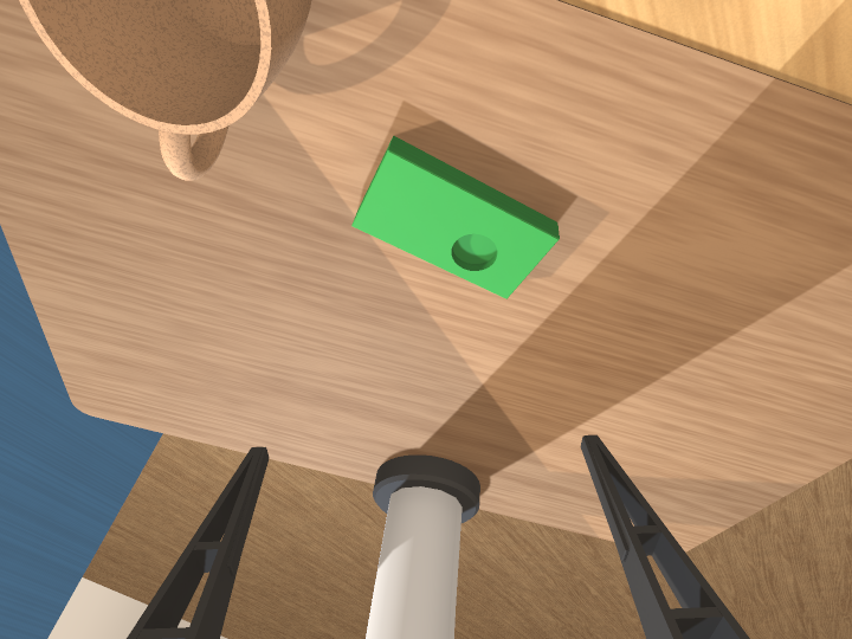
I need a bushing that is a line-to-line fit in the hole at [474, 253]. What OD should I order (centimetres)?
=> 2 centimeters.
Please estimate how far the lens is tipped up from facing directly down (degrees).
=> 45 degrees.
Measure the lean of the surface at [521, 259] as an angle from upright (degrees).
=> 90 degrees.
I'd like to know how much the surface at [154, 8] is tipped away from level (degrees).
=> 81 degrees.
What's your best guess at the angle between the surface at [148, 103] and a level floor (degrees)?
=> 90 degrees.
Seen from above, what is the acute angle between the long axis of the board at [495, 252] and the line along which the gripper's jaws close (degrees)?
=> 28 degrees.
